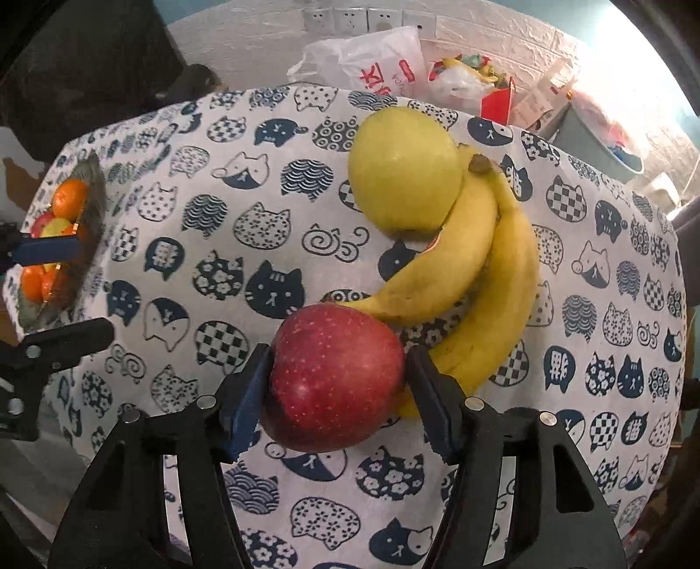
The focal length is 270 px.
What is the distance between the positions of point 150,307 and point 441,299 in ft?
0.660

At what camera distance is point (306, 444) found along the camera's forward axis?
9.9cm

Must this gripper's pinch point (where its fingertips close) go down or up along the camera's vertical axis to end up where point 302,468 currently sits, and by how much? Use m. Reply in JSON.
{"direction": "down", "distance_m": 0.077}

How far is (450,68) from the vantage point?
38.0 centimetres

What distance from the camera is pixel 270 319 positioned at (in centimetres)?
16.9

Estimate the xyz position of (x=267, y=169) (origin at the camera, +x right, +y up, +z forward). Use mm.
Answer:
(-57, 91, 197)

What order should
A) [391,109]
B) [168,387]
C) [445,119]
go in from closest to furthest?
[391,109], [168,387], [445,119]

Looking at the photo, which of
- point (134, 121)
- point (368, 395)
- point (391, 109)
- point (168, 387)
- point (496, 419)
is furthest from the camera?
point (134, 121)

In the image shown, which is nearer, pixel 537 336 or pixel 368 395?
pixel 368 395

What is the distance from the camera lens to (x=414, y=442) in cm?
13.7

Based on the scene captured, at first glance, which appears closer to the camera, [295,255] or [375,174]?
[375,174]

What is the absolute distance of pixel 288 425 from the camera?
97 millimetres

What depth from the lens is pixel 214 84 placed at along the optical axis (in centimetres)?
69.7

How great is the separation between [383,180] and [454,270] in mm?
62

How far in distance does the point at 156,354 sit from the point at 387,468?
0.176 metres

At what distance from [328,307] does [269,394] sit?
46 mm

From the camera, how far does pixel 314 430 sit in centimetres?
9.5

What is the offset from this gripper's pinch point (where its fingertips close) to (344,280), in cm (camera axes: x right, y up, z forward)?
(0.3, 3.8, 4.4)

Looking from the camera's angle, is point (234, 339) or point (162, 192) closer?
point (234, 339)

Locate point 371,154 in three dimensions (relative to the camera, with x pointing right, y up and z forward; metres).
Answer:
(0.018, 0.070, 0.133)

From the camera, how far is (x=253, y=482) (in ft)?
0.432

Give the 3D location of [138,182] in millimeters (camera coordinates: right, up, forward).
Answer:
(-210, 106, 211)

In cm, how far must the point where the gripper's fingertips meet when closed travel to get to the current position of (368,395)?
3.6

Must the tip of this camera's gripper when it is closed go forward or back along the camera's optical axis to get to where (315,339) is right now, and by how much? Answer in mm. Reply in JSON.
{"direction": "back", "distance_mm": 23}

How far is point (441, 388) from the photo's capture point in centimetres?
8.5

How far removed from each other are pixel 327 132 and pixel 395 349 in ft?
0.583

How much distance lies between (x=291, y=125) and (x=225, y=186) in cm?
7.7
